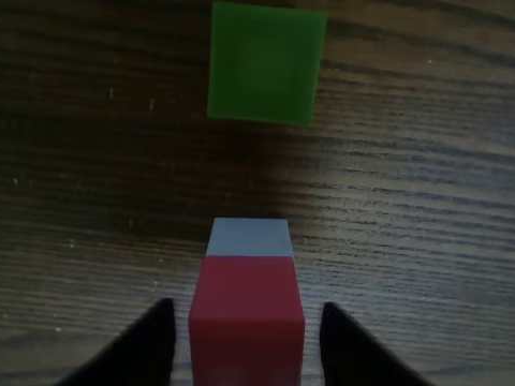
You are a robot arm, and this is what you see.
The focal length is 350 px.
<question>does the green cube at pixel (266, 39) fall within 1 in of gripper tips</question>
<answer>no</answer>
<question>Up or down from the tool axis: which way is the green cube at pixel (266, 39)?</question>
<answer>up</answer>
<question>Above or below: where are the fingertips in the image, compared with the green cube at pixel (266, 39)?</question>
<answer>below</answer>
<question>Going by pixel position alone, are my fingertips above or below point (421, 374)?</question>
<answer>above</answer>
